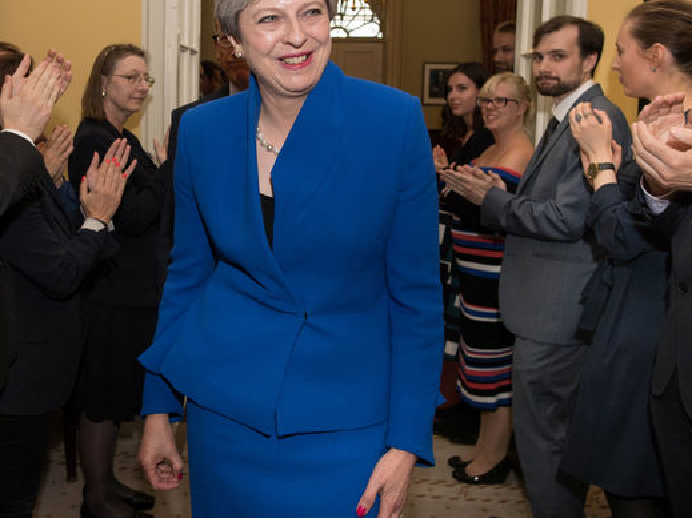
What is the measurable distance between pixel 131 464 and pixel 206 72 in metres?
3.43

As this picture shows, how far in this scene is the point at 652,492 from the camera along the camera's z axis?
7.05ft

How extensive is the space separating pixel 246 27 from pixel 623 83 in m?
1.53

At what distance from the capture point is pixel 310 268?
1412 mm

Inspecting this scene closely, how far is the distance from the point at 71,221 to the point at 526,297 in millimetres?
1605

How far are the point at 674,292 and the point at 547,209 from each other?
0.82m

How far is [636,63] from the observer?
239 cm

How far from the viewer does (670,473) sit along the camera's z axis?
188cm

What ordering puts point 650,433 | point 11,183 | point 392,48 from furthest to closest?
point 392,48, point 650,433, point 11,183

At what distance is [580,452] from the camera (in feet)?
7.19

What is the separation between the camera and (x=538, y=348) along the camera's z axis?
266cm

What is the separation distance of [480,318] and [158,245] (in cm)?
149

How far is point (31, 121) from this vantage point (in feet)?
6.15

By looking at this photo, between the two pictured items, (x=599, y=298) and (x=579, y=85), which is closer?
(x=599, y=298)

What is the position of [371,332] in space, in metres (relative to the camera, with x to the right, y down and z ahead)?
(0.05, 0.14, 1.47)

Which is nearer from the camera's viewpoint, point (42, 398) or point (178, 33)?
point (42, 398)

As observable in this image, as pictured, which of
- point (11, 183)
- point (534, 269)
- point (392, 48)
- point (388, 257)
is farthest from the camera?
point (392, 48)

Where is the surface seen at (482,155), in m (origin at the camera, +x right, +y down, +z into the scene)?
(0.70, -0.53, 3.94)

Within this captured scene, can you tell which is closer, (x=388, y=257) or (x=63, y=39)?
(x=388, y=257)

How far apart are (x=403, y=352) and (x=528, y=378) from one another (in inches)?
52.8

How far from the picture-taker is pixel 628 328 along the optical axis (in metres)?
2.17

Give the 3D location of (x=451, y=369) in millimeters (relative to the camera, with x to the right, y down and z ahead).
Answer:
(638, 670, 4717)

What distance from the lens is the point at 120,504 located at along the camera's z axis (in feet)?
10.2
